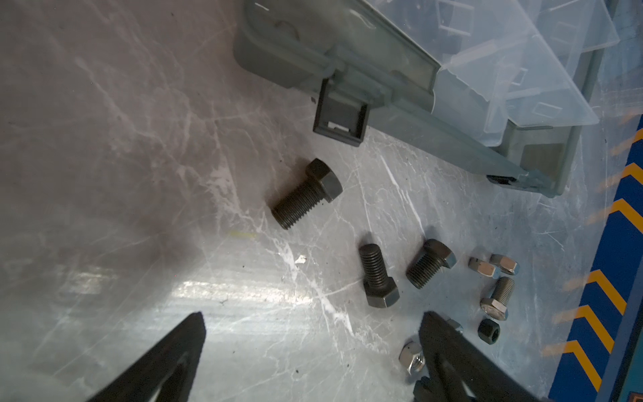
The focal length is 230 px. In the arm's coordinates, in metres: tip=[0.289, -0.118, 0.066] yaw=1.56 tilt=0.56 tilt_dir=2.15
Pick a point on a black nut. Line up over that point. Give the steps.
Black nut: pixel (489, 331)
Spot straight below the gripper: (270, 269)
Gap right in the image: about 0.273 m
Gap up in the image: about -0.134 m
Image right, in the arm's axes = (cos(yaw), sin(yaw)) = (cos(1.56), sin(1.56)) = (0.011, 1.000)
Image up, in the arm's axes = (-sin(yaw), cos(yaw)) = (-1.000, 0.011)
Move = gap right * image right + gap up * image up = 0.273 * (0.011, 1.000) + (-0.134) * (-1.000, 0.011) = (0.137, 0.272) m
New position = tip + move = (0.289, -0.118) + (0.137, 0.272) = (0.426, 0.154) m
Distance to move = sqrt(0.137^2 + 0.272^2) = 0.305 m
Lined up to begin with (within 0.02 m)? 0.305 >= 0.02, so no
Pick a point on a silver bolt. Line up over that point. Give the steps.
Silver bolt: pixel (497, 299)
Spot straight below the gripper: (270, 269)
Gap right in the image: about 0.277 m
Gap up in the image: about -0.092 m
Image right, in the arm's axes = (cos(yaw), sin(yaw)) = (cos(1.56), sin(1.56)) = (0.011, 1.000)
Image up, in the arm's axes = (-sin(yaw), cos(yaw)) = (-1.000, 0.011)
Move = gap right * image right + gap up * image up = 0.277 * (0.011, 1.000) + (-0.092) * (-1.000, 0.011) = (0.095, 0.276) m
New position = tip + move = (0.289, -0.118) + (0.095, 0.276) = (0.384, 0.158) m
Distance to move = sqrt(0.095^2 + 0.276^2) = 0.292 m
Lined up to begin with (within 0.02 m)? 0.292 >= 0.02, so no
